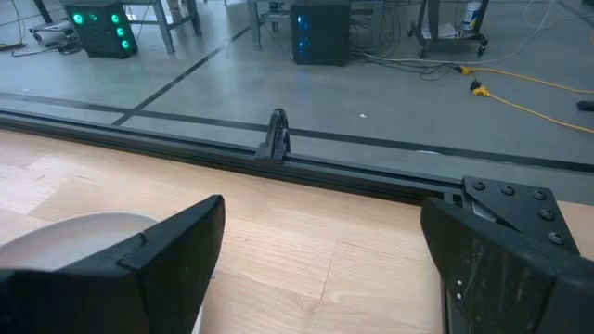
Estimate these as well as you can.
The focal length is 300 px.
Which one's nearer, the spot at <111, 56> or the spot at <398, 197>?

The spot at <398, 197>.

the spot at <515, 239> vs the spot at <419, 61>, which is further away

The spot at <419, 61>.

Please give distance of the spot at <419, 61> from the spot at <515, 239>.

2.65m.

